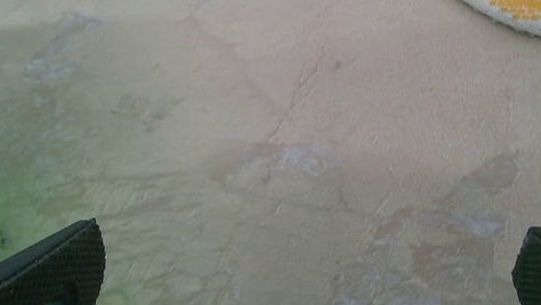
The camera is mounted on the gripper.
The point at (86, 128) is 0.0 centimetres above the tabletop.
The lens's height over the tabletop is 15.8 centimetres.
